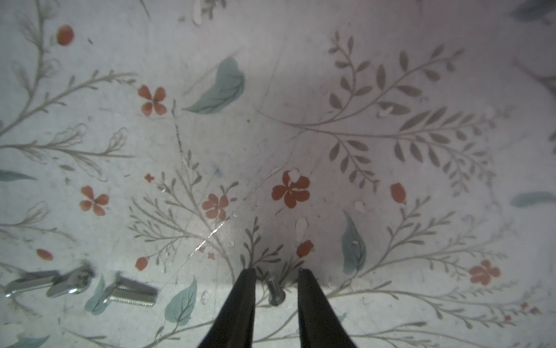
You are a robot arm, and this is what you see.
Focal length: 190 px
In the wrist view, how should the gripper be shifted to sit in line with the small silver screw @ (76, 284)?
left: 9.9 cm, down: 0.3 cm
